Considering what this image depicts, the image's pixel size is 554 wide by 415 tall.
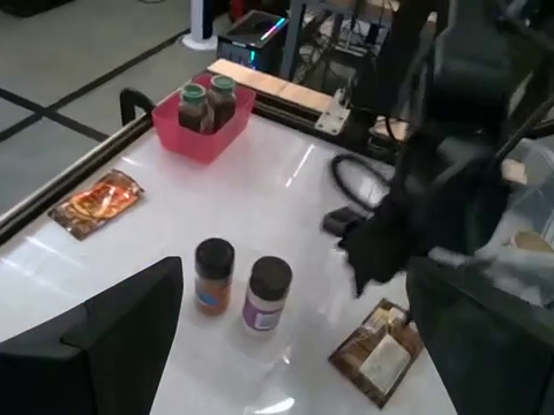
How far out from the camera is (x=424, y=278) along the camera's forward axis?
0.320 ft

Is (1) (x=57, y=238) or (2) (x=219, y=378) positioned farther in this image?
(1) (x=57, y=238)

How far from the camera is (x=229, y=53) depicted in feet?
6.149

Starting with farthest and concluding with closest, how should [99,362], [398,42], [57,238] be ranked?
[398,42] > [57,238] > [99,362]

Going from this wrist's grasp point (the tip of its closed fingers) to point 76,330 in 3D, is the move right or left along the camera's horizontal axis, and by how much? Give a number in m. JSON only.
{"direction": "left", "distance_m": 0.041}

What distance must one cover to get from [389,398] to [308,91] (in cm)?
69.7

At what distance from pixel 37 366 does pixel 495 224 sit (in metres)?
0.299

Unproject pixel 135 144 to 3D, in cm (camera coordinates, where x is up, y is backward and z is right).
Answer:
(11.6, -68.0, -26.1)

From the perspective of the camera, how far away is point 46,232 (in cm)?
51.8

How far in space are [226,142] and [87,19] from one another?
10.019 ft

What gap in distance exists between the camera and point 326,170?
0.715 meters

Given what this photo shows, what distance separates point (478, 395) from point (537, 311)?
0.070 ft

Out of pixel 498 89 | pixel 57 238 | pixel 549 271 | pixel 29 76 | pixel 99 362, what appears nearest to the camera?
pixel 99 362

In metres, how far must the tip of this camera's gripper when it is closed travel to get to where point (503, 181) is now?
0.225

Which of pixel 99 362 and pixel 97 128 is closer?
pixel 99 362

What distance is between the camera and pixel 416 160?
318 millimetres

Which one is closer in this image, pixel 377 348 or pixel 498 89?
pixel 498 89

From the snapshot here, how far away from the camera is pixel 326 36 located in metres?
2.600

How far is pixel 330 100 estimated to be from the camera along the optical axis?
0.901 metres

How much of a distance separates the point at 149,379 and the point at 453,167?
249mm

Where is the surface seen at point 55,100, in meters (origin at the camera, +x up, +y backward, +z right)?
(0.633, -2.161, -1.311)

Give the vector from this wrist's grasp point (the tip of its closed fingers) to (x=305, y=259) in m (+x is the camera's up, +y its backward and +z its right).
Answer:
(-0.058, -0.449, 0.035)

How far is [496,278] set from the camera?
47.7cm

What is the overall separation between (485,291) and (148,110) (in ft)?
2.398

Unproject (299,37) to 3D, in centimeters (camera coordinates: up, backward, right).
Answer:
(79.5, -175.2, 10.4)

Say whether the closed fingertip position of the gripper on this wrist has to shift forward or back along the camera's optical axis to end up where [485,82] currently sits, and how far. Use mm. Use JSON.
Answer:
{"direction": "forward", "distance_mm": 189}

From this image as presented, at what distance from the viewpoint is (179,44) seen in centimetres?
290.1
